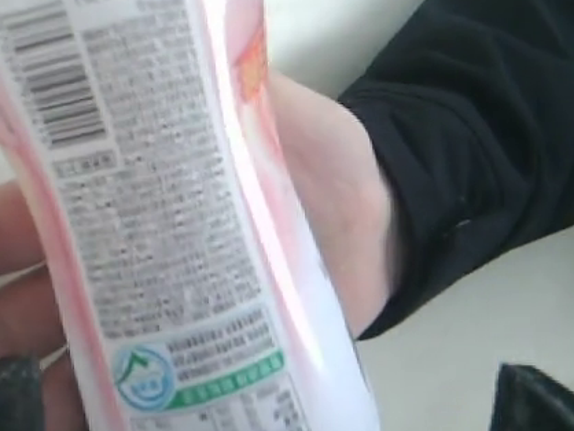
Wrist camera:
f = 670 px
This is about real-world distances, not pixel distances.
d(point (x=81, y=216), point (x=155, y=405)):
3.2 centimeters.
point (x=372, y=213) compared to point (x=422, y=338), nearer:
Point (x=372, y=213).
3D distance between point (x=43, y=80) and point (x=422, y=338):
31.0 centimeters.
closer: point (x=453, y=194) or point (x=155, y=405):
Point (x=155, y=405).
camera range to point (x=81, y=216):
10.3 centimeters.
